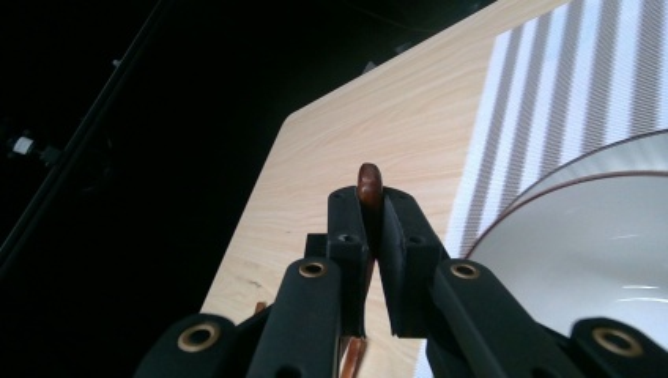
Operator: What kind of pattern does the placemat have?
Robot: grey-brown and white stripes
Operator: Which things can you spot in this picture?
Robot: black gripper, brown wooden-looking item, white dishes, placemat, table
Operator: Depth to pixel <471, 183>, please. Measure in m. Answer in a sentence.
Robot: Relative to the camera, pixel <471, 183> sits at a depth of 0.262m.
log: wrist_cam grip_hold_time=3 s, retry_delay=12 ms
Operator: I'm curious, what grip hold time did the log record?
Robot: 3 s
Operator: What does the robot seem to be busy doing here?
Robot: gripping a brown wooden-looking item
